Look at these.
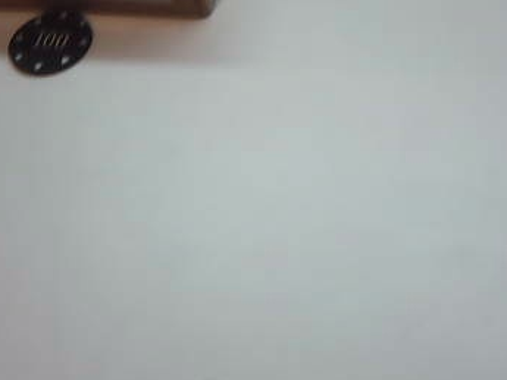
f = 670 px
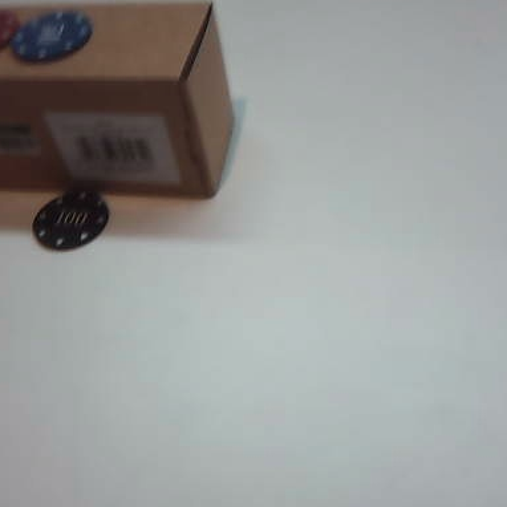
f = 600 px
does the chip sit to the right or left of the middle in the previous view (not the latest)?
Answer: left
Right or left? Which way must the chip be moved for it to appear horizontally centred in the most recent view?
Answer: right
